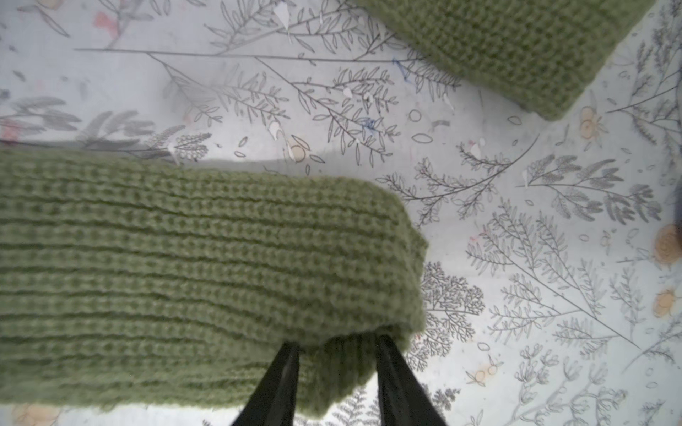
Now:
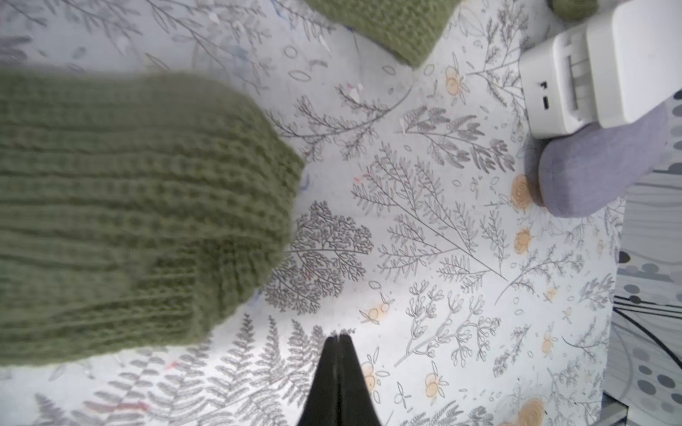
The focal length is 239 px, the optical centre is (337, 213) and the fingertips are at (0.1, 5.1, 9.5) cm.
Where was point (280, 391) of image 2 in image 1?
out of view
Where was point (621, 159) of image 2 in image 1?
out of view
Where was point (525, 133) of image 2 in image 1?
[679, 174]
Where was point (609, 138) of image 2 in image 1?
out of view
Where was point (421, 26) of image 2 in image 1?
[570, 80]
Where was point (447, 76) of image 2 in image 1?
[581, 119]
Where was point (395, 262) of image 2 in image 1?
[506, 324]
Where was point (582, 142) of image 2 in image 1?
out of view
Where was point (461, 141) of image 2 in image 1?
[594, 190]
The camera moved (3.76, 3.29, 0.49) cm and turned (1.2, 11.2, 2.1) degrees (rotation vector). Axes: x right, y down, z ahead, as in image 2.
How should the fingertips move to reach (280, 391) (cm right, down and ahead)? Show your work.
Same point in image 1: out of view, so can't triangulate
Depth ≈ 13.4 cm
Right of the camera ≈ -3.2 cm
Down from the camera ≈ 9.4 cm
From the fingertips = (right, down, depth) - fingertips = (-3.2, 9.4, 13.4) - (0.1, 5.1, 9.5) = (-3.3, 4.3, 3.9) cm
If I closed now, would that point be between the fingertips? no
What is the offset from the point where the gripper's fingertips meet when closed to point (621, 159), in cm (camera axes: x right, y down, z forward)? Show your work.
Same point in image 1: out of view, so can't triangulate
Depth ≈ 17.8 cm
Right of the camera ≈ 21.2 cm
Down from the camera ≈ -3.8 cm
From the fingertips = (right, down, depth) - fingertips = (21.2, -3.8, 17.8) - (0.1, 5.1, 9.5) = (21.1, -8.9, 8.3) cm
If I closed now, would that point be between the fingertips? no
